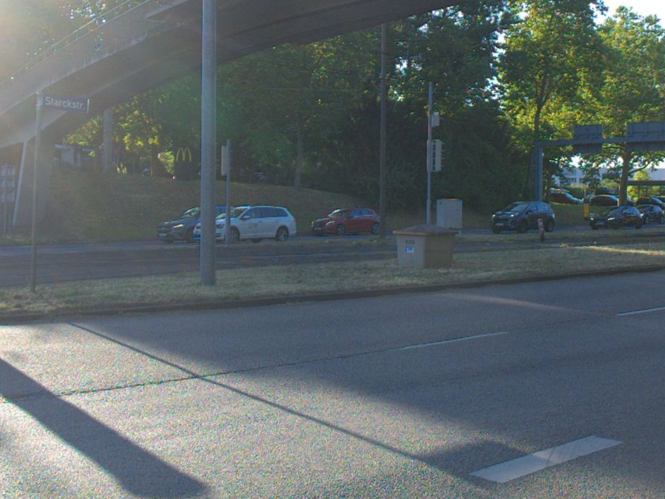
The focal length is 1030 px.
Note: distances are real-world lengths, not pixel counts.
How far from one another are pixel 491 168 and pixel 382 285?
201 ft

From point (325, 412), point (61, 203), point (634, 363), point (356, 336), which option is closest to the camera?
point (325, 412)

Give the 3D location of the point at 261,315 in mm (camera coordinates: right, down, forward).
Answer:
(-958, 846, 13918)

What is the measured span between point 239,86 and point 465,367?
178ft

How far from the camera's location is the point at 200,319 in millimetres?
13331

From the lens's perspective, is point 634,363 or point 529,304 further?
point 529,304

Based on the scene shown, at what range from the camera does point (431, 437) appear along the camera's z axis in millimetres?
6918

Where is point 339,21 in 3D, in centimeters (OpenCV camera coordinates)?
(19, -572, 2690)

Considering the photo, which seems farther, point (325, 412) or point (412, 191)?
point (412, 191)

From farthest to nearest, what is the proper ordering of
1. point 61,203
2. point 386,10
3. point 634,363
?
point 61,203 > point 386,10 > point 634,363

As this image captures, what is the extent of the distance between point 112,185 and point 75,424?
52068mm

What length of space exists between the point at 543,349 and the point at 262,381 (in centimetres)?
371

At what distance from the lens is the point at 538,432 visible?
7226 millimetres

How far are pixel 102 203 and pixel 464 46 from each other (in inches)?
1015

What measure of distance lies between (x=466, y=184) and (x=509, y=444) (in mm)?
66438

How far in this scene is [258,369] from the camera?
9882 mm

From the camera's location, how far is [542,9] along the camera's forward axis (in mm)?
76993

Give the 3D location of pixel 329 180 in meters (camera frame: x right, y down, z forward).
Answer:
(-0.16, -4.45, 68.77)

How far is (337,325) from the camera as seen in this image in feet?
42.6

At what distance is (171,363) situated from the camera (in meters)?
9.91

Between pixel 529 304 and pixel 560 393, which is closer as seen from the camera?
pixel 560 393

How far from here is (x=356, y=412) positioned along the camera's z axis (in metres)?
7.80

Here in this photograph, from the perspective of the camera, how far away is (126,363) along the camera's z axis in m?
9.83
